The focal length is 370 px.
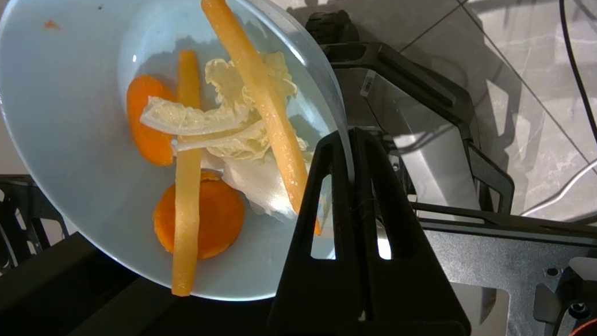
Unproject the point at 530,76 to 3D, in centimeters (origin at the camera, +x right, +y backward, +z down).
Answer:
(42.7, -64.9, -16.9)

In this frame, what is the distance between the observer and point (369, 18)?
0.686 metres

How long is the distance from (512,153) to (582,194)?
0.596 ft

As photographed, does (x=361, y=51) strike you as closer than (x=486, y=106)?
Yes

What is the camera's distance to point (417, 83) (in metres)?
0.496

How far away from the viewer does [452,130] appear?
0.508 meters

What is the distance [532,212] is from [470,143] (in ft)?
1.488

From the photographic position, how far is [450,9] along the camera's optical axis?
622 millimetres

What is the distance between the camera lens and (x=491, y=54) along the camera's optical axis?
651mm

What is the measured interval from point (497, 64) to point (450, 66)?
8.3 cm

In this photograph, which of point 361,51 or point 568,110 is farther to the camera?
point 568,110

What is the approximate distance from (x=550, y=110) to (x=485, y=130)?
0.124m

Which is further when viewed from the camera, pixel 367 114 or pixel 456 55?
pixel 456 55

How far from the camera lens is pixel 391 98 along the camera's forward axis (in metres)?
0.492

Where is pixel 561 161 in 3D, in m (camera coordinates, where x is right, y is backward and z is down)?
(0.550, -0.739, -0.014)

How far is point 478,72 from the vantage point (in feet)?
2.235

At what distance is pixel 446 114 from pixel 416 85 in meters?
0.058

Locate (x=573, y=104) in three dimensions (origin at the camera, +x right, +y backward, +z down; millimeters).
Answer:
(511, -650, -118)

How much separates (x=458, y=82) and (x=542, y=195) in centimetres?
34.3

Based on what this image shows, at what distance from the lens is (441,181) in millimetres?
562

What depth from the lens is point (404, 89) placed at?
483mm
